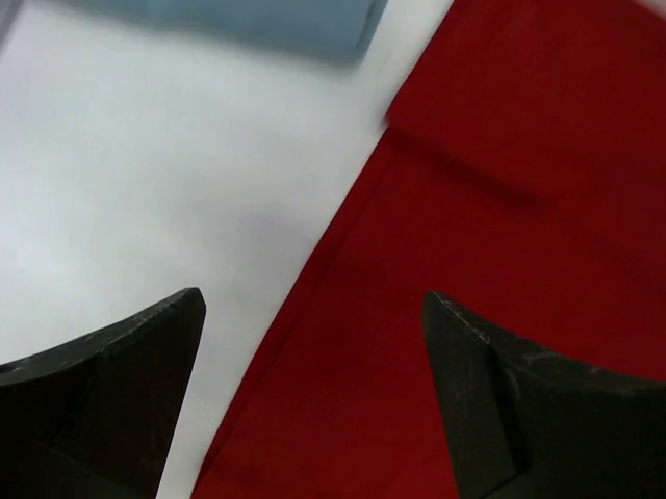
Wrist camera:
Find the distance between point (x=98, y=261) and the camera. approximately 26.6 centimeters
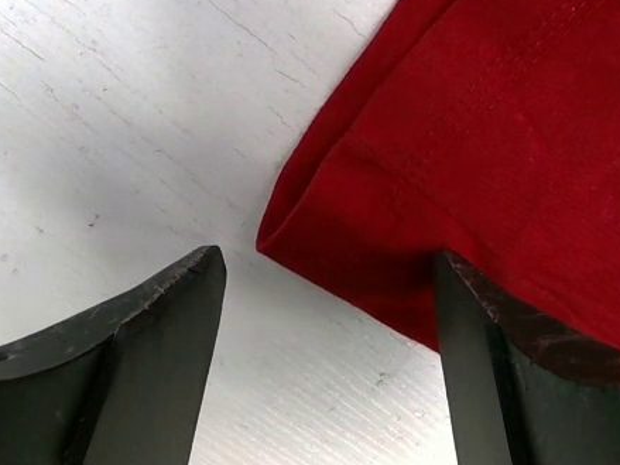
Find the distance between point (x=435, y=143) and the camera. approximately 14.2 centimeters
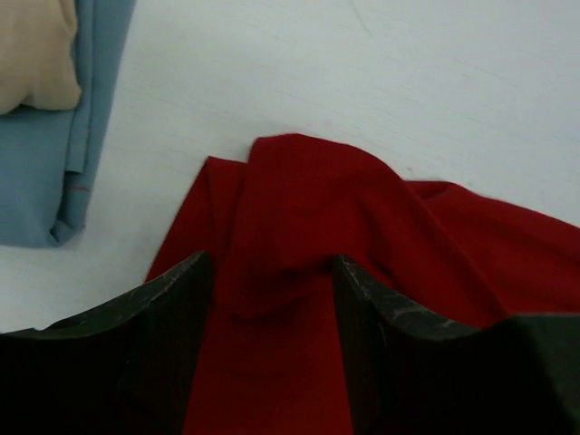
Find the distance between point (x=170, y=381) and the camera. approximately 9.4 centimeters
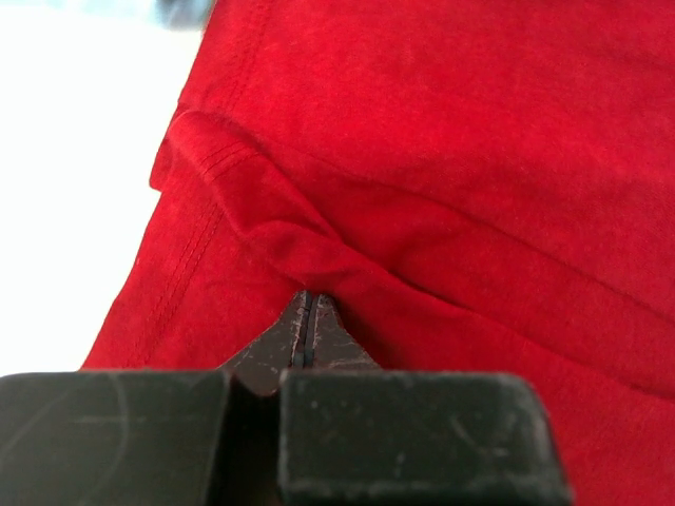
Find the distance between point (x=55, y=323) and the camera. approximately 18.9 centimeters
